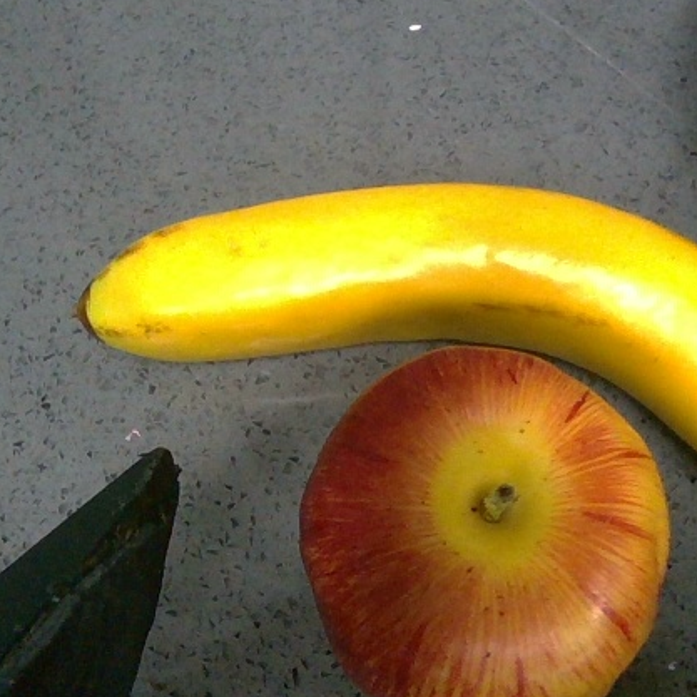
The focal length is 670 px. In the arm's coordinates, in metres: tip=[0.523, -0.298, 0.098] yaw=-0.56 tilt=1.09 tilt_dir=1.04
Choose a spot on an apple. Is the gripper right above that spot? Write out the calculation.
Apple: pixel (485, 525)
Going straight down, the gripper lands at: (441, 478)
Offset right in the image ≈ 0.007 m
Offset up in the image ≈ -0.007 m
Image right, in the arm's axes = (cos(yaw), sin(yaw)) = (cos(-0.56), sin(-0.56)) = (0.847, -0.531)
Image up, in the arm's axes = (-sin(yaw), cos(yaw)) = (0.531, 0.847)
Move = offset right · image right + offset up · image up = 0.007 · (0.847, -0.531) + (-0.007) · (0.531, 0.847) = (0.002, -0.010) m
Target = tip + move = (0.523, -0.298) + (0.002, -0.010) = (0.525, -0.308) m
Distance to move = √(0.002² + (-0.010)²) = 0.010 m
Lined up (within 0.02 m)? 0.010 < 0.02, so yes
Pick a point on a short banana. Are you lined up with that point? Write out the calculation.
Short banana: pixel (468, 284)
Going straight down, the gripper lands at: (441, 478)
Offset right in the image ≈ 0.010 m
Offset up in the image ≈ 0.057 m
Image right, in the arm's axes = (cos(yaw), sin(yaw)) = (cos(-0.56), sin(-0.56)) = (0.847, -0.531)
Image up, in the arm's axes = (-sin(yaw), cos(yaw)) = (0.531, 0.847)
Move = offset right · image right + offset up · image up = 0.010 · (0.847, -0.531) + 0.057 · (0.531, 0.847) = (0.039, 0.043) m
Target = tip + move = (0.523, -0.298) + (0.039, 0.043) = (0.562, -0.255) m
Distance to move = √(0.039² + 0.043²) = 0.058 m
Lined up (within 0.02 m)? 0.058 ≥ 0.02, so no
